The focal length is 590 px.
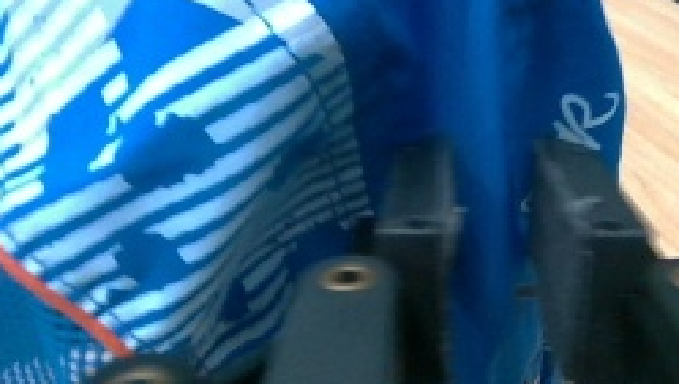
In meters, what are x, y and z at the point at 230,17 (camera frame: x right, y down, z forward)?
(-0.017, -0.028, 0.096)

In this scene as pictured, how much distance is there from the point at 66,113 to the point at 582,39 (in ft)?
0.285

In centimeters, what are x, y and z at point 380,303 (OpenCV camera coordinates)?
(0.5, 1.2, 6.7)

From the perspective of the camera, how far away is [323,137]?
0.109 metres

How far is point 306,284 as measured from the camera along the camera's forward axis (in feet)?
0.236

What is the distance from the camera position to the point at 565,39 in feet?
0.291

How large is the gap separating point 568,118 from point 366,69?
0.119 feet

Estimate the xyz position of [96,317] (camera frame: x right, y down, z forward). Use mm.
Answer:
(-42, 22, 112)

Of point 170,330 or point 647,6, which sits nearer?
point 170,330

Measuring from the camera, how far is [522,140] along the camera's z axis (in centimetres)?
9.5

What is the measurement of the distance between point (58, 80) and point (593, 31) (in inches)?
3.56

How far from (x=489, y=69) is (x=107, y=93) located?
6.3cm

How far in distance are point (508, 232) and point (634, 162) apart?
38.7 centimetres

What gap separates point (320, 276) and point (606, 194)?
0.041 metres

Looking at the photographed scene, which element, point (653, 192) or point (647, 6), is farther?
point (647, 6)

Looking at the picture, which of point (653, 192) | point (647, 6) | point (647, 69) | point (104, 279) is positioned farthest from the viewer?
point (647, 6)

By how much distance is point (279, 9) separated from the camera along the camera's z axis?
96 millimetres

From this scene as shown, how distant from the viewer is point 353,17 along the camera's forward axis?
0.098 metres

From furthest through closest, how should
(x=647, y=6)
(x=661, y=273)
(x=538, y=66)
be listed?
(x=647, y=6)
(x=538, y=66)
(x=661, y=273)

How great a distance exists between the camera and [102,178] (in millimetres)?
103

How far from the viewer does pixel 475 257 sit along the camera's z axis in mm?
100

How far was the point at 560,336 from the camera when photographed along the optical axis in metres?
0.080

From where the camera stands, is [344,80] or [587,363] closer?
[587,363]
